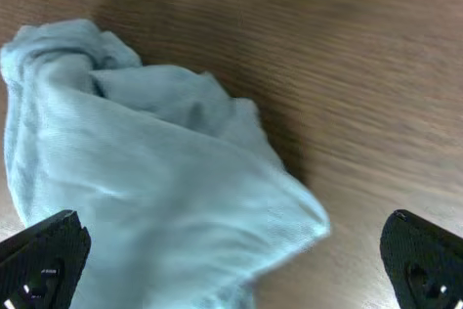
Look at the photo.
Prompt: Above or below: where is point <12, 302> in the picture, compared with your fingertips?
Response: below

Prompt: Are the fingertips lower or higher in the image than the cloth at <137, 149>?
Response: lower

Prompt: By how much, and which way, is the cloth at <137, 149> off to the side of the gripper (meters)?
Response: 0.047 m left

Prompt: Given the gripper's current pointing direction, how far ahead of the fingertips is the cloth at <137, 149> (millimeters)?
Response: 69 mm

